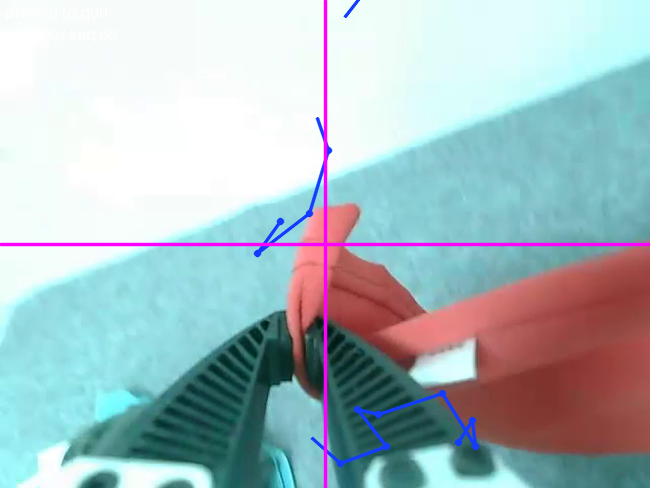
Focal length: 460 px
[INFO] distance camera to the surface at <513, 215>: 42.8 cm
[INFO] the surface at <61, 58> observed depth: 41.9 cm
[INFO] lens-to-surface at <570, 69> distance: 47.9 cm
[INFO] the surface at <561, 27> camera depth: 44.8 cm
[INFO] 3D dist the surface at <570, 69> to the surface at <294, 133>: 29.6 cm
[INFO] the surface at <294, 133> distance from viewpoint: 50.6 cm
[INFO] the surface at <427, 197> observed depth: 47.4 cm
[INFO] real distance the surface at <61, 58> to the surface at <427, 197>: 37.0 cm
